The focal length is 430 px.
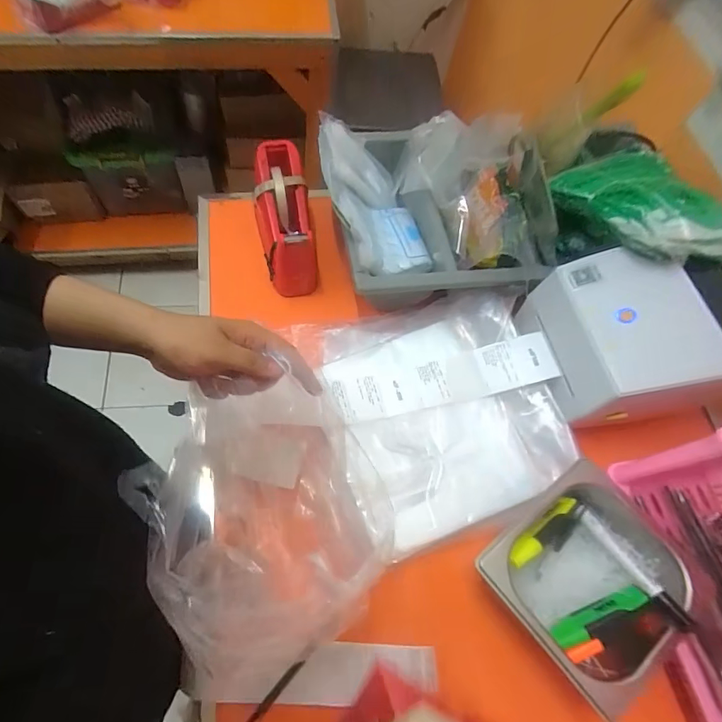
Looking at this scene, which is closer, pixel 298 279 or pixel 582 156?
pixel 298 279

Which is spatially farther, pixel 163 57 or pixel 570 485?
pixel 163 57

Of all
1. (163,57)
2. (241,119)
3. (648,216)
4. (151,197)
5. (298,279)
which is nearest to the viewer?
(648,216)

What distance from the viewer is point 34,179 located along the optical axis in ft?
4.35

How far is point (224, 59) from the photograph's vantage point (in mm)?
959

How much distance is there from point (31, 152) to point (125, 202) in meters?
0.29

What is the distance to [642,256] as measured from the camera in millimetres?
523

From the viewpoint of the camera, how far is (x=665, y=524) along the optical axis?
551 millimetres

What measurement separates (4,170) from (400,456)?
160.4 cm

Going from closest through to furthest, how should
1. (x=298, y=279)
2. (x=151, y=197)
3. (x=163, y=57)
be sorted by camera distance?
(x=298, y=279)
(x=163, y=57)
(x=151, y=197)

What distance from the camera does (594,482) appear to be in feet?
1.56

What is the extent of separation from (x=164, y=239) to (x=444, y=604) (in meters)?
1.54

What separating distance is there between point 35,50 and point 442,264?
2.903 feet

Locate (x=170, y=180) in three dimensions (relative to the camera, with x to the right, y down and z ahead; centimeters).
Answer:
(-64.0, -60.0, 140.8)

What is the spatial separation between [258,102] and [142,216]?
2.245 feet

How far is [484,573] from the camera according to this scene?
0.42 m

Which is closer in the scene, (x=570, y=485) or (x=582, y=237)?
(x=570, y=485)

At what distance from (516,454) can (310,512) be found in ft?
0.85

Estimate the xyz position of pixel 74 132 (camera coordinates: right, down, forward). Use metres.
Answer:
(-0.854, -0.676, 1.224)

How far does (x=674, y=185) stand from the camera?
587 millimetres

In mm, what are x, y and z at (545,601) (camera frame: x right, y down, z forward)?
(182, 244, 454)

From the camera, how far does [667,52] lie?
92.6 cm

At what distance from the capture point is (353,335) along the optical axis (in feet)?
2.01
